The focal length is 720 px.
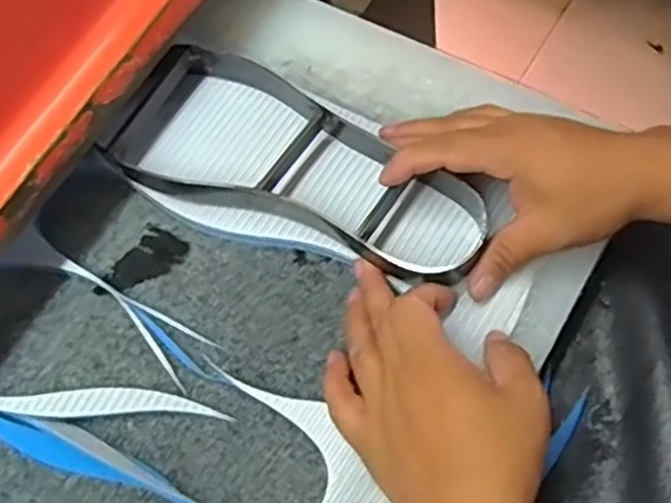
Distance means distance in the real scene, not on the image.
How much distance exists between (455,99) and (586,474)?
24.7 cm

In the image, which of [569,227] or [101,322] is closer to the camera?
[569,227]

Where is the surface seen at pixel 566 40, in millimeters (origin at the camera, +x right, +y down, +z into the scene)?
(549, -502, 1677)

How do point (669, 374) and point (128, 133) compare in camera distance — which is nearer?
point (669, 374)

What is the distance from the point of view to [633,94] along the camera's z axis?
1641 millimetres

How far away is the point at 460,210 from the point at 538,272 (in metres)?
0.059

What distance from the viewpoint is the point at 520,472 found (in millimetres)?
322

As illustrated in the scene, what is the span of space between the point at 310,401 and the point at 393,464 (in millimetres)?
66

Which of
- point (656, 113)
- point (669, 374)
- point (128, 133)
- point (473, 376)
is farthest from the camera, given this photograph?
point (656, 113)

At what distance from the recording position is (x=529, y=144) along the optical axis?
1.227 feet

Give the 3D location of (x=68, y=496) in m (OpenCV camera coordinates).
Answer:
(-0.149, 0.137, 0.412)

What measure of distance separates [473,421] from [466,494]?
0.033 metres

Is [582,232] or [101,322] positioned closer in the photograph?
[582,232]

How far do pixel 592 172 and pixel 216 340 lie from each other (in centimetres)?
23.5

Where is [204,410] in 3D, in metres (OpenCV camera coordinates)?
(-0.075, 0.091, 0.417)

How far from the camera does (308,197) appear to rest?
0.456 metres

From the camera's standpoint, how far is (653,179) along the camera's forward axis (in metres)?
0.367

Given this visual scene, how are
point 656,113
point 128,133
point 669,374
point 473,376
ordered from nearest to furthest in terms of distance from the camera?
point 473,376 < point 669,374 < point 128,133 < point 656,113

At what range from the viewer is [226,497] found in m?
0.398

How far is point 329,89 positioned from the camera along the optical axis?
487 mm

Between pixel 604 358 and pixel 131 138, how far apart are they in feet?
1.074

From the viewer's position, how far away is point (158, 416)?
418 millimetres

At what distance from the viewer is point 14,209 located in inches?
15.45
